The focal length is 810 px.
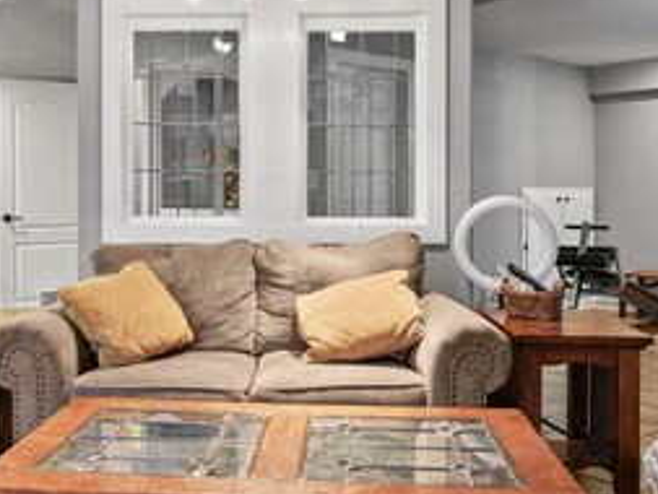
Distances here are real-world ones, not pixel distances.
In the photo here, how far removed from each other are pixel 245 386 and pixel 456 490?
1.20 meters

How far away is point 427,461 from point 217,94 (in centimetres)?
256

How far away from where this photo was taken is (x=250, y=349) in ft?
10.9

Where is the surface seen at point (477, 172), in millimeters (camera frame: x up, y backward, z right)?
(636, -6913, 1231)

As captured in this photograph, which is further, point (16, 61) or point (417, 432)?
point (16, 61)

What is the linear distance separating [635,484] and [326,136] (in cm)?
207

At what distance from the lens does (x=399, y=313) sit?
3.04 meters

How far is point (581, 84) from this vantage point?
7834mm

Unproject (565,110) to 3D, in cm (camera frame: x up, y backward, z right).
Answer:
(129, -770, 219)

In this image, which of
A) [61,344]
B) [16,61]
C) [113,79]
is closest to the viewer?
[61,344]

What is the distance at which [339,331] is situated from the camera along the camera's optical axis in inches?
119

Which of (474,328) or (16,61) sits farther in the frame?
(16,61)

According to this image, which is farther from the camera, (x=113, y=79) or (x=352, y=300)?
(x=113, y=79)

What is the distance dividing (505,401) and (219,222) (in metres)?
1.62

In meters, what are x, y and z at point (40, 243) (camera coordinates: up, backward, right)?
(0.03, -5.98, -2.19)

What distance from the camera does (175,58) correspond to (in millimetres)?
4059

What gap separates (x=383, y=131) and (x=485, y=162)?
3064 mm

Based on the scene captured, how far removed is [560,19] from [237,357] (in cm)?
391

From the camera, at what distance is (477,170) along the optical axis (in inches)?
272

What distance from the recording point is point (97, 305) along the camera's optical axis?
2933mm

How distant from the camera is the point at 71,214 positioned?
6.10 meters

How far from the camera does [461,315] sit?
3.04m

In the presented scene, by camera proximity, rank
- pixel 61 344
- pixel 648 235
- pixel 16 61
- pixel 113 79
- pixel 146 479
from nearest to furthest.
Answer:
pixel 146 479, pixel 61 344, pixel 113 79, pixel 16 61, pixel 648 235
